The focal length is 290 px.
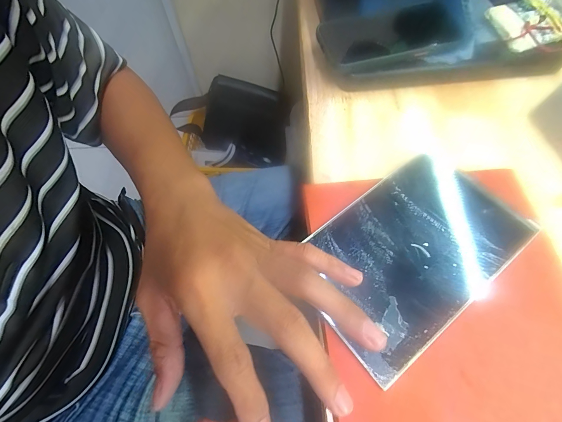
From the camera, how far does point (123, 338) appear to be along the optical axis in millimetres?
343

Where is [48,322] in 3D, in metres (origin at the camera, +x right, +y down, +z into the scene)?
(-0.194, 0.093, 0.246)

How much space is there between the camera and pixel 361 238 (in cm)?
24.1

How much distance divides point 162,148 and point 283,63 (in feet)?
2.06

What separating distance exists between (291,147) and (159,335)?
2.421ft

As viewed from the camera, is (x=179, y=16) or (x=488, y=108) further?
(x=179, y=16)

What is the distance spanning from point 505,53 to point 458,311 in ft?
0.91

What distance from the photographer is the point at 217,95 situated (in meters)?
0.89

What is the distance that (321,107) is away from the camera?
1.033ft

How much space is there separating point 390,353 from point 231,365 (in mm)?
117

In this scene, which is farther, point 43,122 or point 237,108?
point 237,108

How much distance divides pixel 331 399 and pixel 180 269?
103mm

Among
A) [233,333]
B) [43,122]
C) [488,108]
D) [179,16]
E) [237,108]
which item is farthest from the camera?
[237,108]

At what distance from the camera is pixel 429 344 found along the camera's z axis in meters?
0.20

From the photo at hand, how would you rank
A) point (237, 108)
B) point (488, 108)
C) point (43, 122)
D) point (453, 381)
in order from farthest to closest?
point (237, 108), point (488, 108), point (43, 122), point (453, 381)

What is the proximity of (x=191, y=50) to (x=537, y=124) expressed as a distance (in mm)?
811

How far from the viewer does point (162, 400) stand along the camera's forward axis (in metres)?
0.17

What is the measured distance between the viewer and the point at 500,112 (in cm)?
29.9

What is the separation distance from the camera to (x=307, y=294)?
6.31 inches

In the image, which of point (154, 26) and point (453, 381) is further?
point (154, 26)

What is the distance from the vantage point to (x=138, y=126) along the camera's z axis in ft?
0.90

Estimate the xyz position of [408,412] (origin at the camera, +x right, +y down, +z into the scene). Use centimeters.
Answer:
(8.3, 13.1, 19.2)

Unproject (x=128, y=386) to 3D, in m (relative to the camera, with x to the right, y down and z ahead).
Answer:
(-0.163, 0.187, 0.314)
